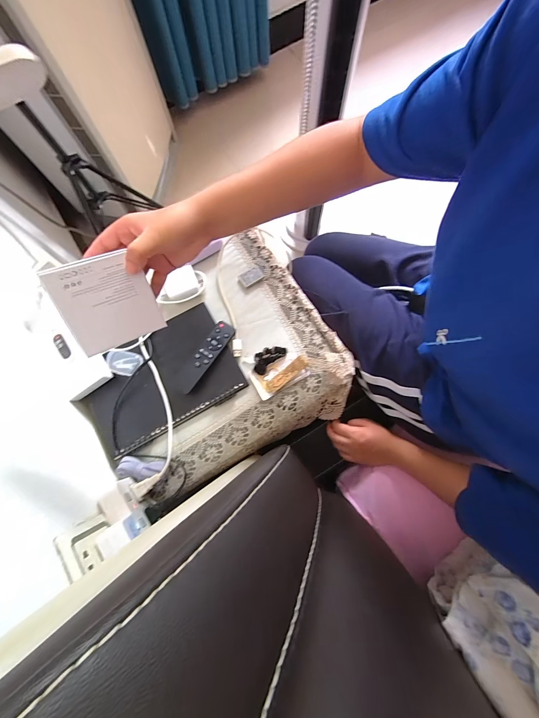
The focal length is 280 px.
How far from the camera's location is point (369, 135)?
11.50 inches

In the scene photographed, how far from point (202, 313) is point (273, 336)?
14.5cm

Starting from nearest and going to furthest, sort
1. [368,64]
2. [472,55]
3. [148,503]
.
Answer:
[472,55], [148,503], [368,64]

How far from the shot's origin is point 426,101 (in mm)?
242

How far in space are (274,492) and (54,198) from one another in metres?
1.236

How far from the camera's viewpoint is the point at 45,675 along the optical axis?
0.379 ft

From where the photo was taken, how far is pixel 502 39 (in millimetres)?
190

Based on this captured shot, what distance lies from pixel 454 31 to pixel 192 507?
2303 mm

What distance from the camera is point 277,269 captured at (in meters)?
0.549

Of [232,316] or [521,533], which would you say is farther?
[232,316]

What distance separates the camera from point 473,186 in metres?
0.249

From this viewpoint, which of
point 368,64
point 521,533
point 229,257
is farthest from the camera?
point 368,64

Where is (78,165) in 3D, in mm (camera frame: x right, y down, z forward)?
(-485, -493, 704)

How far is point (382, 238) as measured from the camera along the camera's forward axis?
57.7cm

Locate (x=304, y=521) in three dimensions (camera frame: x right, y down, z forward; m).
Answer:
(0.041, 0.188, 0.326)

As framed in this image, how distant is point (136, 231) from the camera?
0.952 ft

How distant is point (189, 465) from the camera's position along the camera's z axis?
18.49 inches

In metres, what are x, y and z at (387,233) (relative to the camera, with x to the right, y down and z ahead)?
(0.260, -0.279, 0.617)

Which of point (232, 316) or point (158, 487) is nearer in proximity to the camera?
point (158, 487)

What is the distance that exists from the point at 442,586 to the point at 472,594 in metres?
0.082

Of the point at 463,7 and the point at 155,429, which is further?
the point at 463,7

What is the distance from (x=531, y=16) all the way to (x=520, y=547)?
1.314ft

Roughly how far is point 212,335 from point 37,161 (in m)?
0.913
